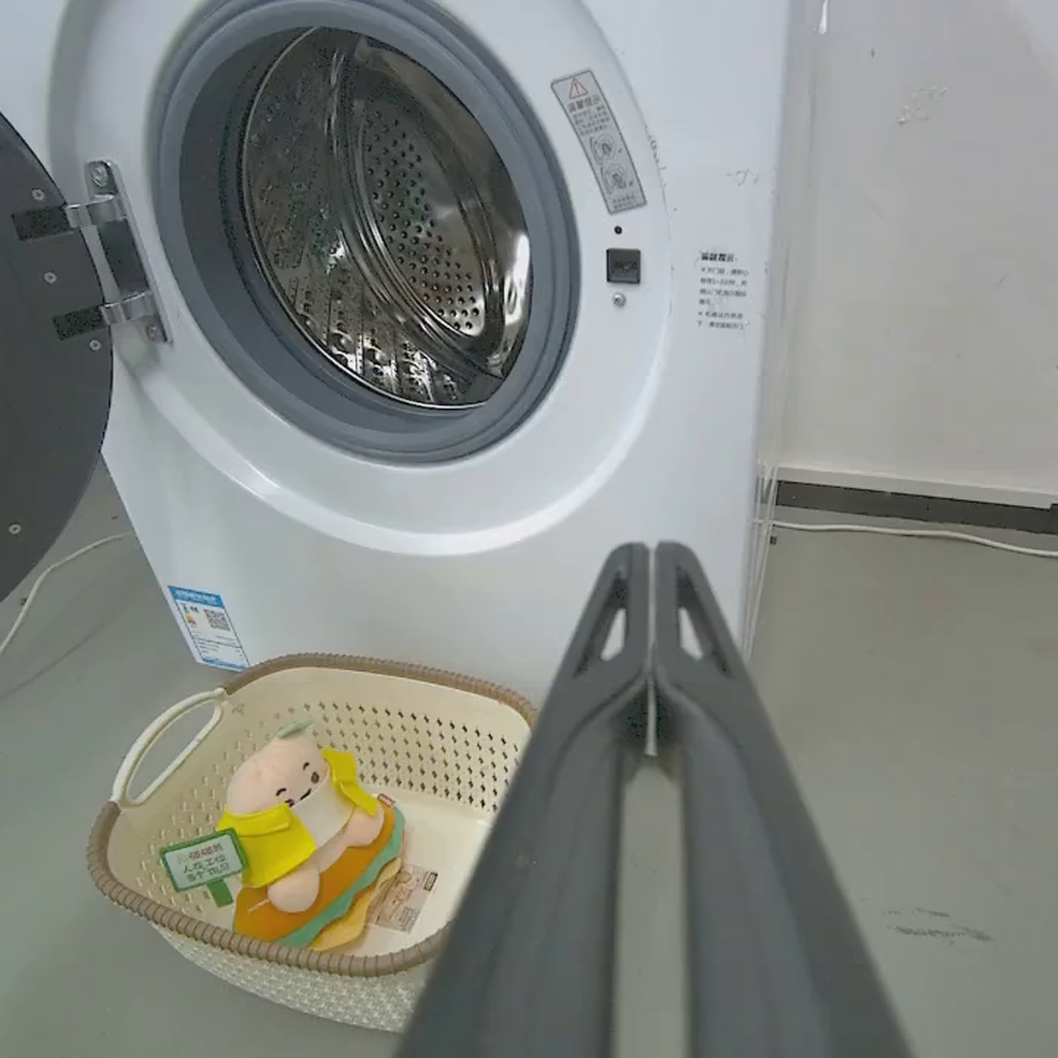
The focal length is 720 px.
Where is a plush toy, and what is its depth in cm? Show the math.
Location: (321, 835)
Edge pixels: (224, 804), (377, 889)
Size in pixels = √((377 − 224)² + (889 − 804)²) = 175 px
Physical size ≈ 13.5 cm
Depth = focal length × physical size / size in pixels = 720 × 13.5 / 175 = 55.5 cm
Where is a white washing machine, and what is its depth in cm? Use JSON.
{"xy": [307, 244], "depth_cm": 59.7}
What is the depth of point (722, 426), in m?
0.489
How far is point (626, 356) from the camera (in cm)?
50.1
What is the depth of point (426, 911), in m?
0.587
